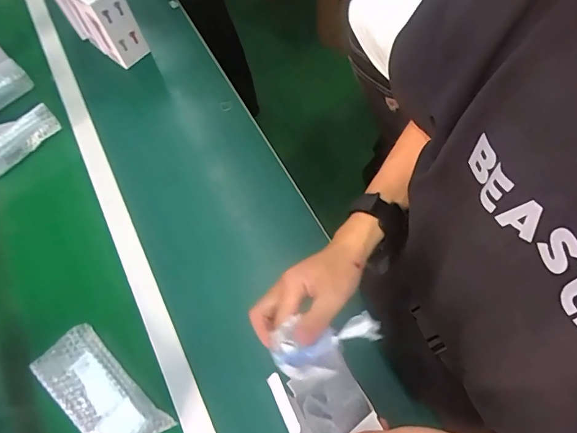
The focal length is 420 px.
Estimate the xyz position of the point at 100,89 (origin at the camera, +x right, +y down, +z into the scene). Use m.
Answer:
(-0.397, -0.270, 0.906)

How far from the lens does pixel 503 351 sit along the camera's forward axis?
31.8 cm

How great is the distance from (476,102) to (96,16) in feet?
2.686

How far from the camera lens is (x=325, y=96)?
2.008 m

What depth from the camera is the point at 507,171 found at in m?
0.278

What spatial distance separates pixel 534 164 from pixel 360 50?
0.654m

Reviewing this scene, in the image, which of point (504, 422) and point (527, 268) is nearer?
point (527, 268)

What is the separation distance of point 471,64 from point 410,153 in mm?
173

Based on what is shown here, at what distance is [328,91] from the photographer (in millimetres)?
2020

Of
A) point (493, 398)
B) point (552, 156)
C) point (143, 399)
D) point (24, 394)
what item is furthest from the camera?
point (24, 394)

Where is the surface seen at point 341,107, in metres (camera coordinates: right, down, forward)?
(0.239, -0.484, 1.852)

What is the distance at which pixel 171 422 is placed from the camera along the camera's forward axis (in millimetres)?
626

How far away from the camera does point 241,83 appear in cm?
153.6

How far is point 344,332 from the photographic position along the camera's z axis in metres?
0.371

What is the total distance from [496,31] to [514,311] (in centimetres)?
19.2

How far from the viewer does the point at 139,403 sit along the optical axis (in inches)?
23.71

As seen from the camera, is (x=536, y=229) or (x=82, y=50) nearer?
(x=536, y=229)

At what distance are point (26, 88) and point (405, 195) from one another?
34.75 inches

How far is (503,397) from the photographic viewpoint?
0.338 m

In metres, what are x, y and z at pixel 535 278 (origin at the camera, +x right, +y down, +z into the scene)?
(0.169, 0.042, 0.282)

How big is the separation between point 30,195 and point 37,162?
73 mm

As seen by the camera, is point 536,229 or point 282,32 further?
point 282,32

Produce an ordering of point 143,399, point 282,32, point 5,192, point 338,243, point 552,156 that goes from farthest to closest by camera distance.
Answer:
point 282,32, point 5,192, point 143,399, point 338,243, point 552,156
